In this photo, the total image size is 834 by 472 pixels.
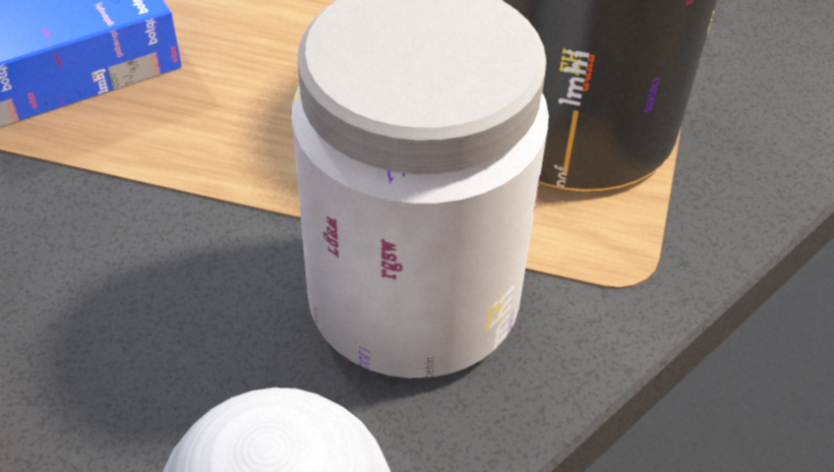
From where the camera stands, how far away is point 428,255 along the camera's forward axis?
0.262m

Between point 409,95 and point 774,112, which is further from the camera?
point 774,112

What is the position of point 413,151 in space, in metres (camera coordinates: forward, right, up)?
(0.239, -0.001, 0.019)

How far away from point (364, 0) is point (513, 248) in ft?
0.246

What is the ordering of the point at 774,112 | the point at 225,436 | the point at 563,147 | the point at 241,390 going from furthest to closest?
the point at 774,112, the point at 563,147, the point at 241,390, the point at 225,436

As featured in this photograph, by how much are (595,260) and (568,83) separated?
2.33 inches

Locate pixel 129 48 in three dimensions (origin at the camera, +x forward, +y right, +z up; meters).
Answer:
(0.381, -0.104, 0.068)

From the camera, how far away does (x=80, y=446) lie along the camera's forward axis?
0.295 meters

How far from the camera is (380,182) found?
0.248 meters

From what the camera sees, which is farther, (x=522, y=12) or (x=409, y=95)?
(x=522, y=12)

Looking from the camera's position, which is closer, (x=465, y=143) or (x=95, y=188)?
(x=465, y=143)

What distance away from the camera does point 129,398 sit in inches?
12.02

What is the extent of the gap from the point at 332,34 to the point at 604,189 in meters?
0.135

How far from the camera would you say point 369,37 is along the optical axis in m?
0.256

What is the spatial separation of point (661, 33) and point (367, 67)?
0.105 m

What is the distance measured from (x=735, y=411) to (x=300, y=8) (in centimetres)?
102.9

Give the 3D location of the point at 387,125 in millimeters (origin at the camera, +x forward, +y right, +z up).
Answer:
(236, -7, 25)

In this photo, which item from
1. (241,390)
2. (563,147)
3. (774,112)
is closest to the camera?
(241,390)

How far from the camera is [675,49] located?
12.52 inches

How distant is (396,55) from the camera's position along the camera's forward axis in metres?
0.252

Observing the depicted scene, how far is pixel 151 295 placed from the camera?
0.330 m

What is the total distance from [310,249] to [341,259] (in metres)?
0.017

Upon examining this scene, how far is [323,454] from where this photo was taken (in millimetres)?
234
